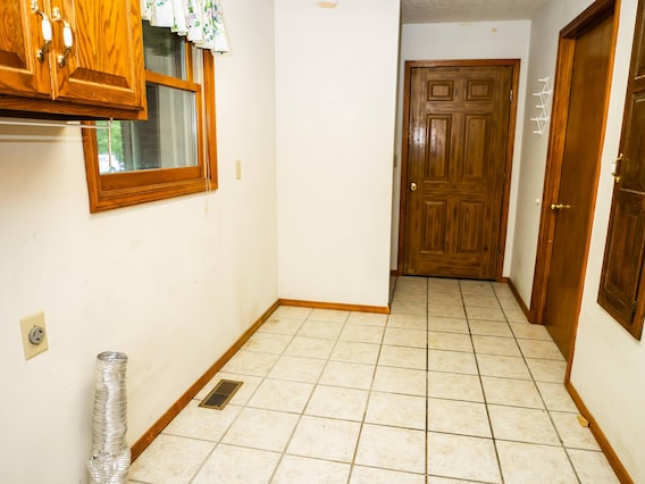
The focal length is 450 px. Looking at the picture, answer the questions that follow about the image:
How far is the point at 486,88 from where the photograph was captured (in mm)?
4161

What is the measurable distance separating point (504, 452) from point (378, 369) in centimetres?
90

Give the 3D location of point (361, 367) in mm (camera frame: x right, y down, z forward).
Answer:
(241, 768, 2741)

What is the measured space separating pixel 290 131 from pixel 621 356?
102 inches

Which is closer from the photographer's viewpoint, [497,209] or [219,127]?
[219,127]

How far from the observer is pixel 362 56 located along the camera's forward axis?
3256mm

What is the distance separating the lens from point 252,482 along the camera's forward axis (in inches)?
71.1

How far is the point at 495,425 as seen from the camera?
2.15 m

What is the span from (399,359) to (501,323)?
1075mm

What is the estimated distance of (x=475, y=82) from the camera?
4.17m

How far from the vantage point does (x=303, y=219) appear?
3.62 m

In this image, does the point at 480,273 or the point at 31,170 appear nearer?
the point at 31,170

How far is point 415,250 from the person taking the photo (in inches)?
182

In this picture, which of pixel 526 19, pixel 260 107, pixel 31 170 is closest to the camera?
pixel 31 170

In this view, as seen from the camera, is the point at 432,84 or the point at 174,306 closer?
the point at 174,306

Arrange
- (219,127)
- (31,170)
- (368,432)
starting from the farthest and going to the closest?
(219,127)
(368,432)
(31,170)

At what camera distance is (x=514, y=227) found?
431cm

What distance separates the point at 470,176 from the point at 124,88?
371cm

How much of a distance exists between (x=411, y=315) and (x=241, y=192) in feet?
5.53

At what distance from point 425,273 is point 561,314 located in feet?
5.83

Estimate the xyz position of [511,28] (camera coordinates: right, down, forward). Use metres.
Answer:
(1.72, -1.93, 4.03)

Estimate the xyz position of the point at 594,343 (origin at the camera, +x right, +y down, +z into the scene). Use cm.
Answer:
(132, 49, 215)

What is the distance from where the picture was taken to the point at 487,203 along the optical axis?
439cm
